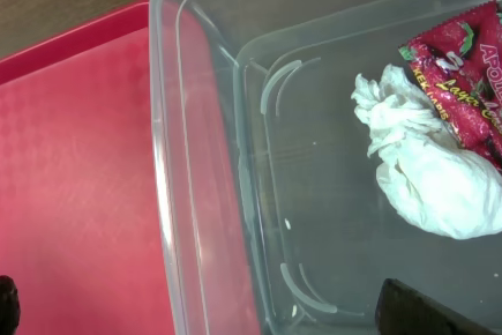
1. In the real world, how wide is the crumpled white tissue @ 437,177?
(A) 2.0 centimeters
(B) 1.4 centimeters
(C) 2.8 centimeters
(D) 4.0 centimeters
D
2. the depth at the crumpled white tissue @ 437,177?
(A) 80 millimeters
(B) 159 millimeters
B
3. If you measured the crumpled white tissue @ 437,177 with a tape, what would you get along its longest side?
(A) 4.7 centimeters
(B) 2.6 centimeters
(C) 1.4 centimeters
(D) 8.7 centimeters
D
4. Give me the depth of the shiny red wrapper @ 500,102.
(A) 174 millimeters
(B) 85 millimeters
A
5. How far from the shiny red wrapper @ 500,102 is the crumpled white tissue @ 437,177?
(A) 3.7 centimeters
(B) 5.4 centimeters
B
